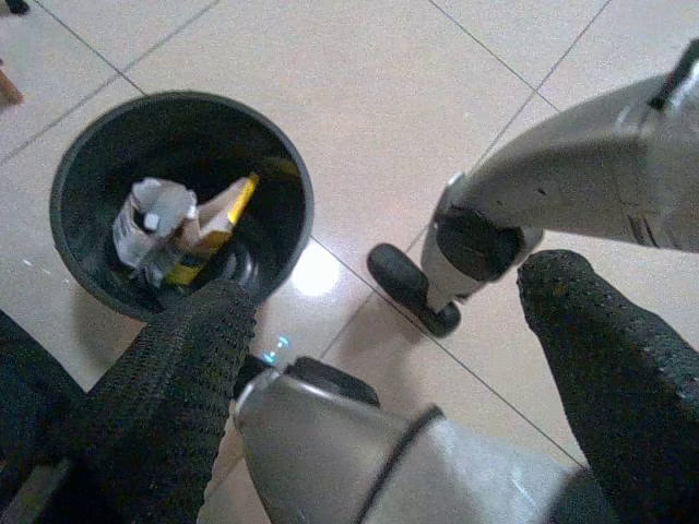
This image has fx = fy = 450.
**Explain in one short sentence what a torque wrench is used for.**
It tightens bolts or nuts to a specific torque.

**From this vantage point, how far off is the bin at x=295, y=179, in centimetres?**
51.4 centimetres.

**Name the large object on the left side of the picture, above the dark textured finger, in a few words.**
A black trash bin

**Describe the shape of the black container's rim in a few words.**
Round, roughly circular

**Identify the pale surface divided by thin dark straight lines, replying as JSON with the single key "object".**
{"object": "tiled floor"}

